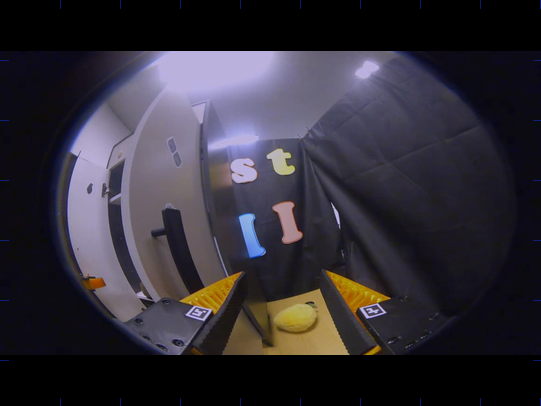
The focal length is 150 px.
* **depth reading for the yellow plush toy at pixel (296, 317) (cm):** 41.6
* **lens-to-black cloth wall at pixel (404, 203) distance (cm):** 43.5
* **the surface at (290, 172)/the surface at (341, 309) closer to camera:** surface at (341, 309)
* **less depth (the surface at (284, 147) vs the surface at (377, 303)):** surface at (377, 303)
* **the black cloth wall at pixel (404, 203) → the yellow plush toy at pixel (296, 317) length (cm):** 68.7
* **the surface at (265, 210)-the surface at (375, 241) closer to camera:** surface at (375, 241)
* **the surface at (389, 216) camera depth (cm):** 53.1
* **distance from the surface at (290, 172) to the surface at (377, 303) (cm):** 119.9
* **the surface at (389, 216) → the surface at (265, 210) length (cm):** 78.2
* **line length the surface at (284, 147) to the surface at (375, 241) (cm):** 111.8
